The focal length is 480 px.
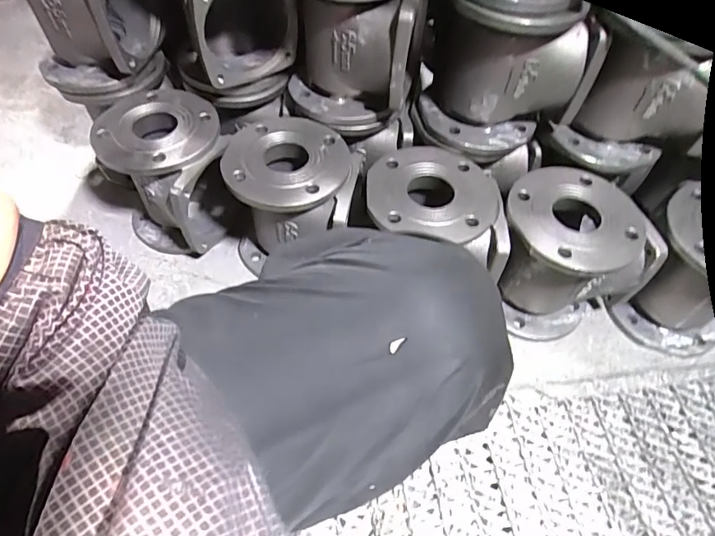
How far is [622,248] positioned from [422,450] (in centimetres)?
46.5

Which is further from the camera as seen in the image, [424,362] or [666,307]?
[666,307]

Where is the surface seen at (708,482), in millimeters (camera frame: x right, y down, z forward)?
(326, 199, 450)

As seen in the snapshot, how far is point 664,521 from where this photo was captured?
0.431m

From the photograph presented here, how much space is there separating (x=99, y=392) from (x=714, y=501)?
0.523 meters

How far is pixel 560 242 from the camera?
0.613 meters

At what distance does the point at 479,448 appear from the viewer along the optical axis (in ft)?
1.504

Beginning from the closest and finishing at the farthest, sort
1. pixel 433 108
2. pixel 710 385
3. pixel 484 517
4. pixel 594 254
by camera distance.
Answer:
pixel 484 517 → pixel 710 385 → pixel 594 254 → pixel 433 108

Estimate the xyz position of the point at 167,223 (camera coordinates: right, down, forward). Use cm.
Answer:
(-30.4, -7.2, 77.2)

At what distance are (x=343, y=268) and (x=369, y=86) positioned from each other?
0.480 metres

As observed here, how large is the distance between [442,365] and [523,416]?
0.919ft

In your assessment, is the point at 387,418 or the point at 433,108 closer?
the point at 387,418

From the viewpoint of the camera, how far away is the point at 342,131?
2.394 feet

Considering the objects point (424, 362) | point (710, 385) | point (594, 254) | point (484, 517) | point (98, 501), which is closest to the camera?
point (98, 501)

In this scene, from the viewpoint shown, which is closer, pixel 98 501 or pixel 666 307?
pixel 98 501

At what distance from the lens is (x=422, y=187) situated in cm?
67.9

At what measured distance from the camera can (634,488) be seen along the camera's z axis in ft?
1.462

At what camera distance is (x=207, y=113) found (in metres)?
0.710

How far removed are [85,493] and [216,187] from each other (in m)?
0.762

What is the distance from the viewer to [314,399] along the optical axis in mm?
244

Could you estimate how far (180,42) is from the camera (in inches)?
29.41

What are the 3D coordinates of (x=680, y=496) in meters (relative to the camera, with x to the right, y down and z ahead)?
(0.296, 0.209, 0.442)

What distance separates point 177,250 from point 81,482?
0.678m
